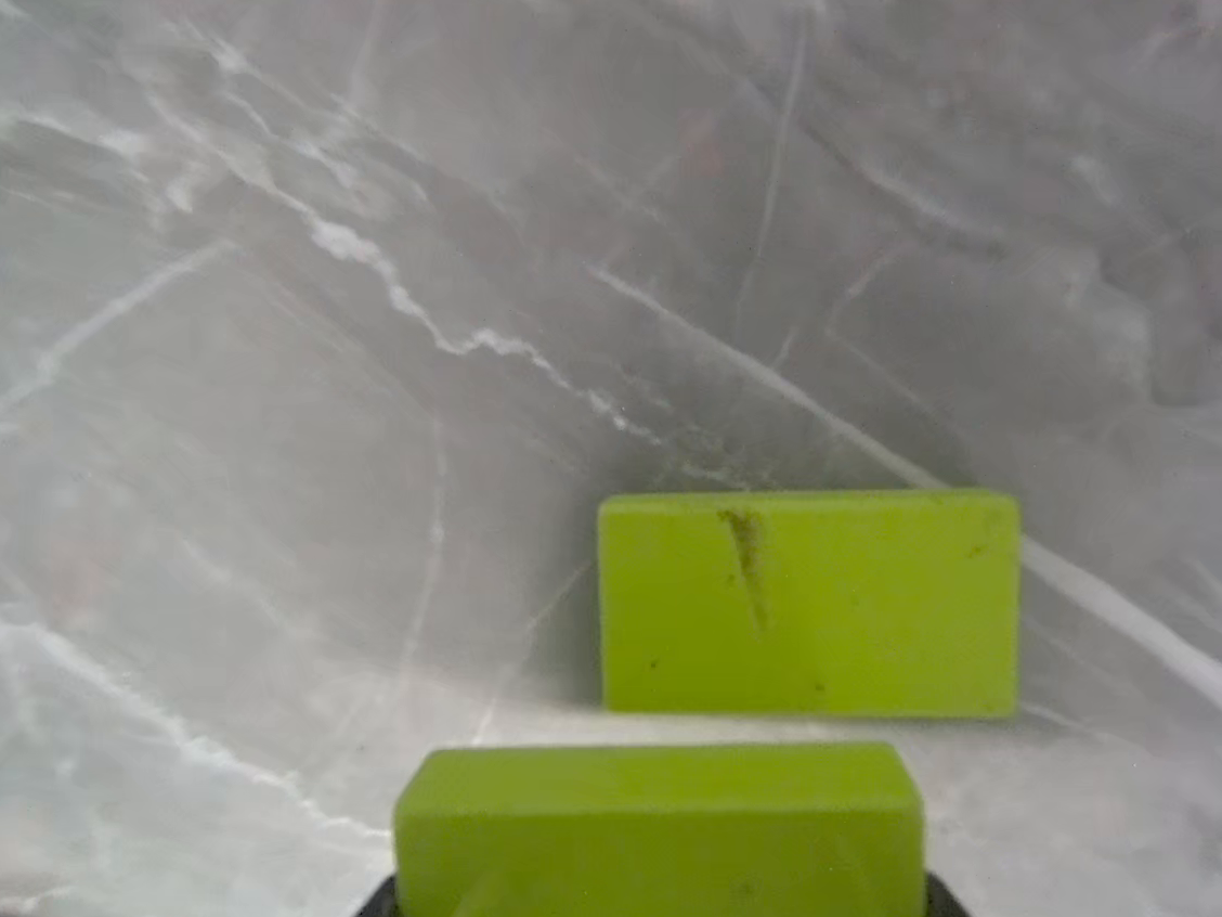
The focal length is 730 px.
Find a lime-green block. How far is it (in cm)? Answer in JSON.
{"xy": [640, 898], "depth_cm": 8.1}
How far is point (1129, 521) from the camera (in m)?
0.117
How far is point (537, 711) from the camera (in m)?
0.127
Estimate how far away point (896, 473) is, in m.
0.120
